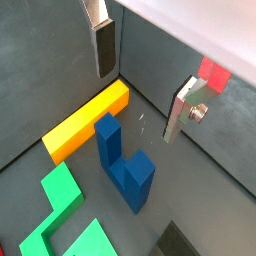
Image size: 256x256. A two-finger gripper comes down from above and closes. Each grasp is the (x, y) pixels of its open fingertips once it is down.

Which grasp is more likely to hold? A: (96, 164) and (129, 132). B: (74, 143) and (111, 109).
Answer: A

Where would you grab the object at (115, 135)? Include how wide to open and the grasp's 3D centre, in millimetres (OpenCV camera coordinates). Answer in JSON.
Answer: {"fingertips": [[112, 192], [146, 149]], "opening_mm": 75, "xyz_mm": [9, 46, 237]}

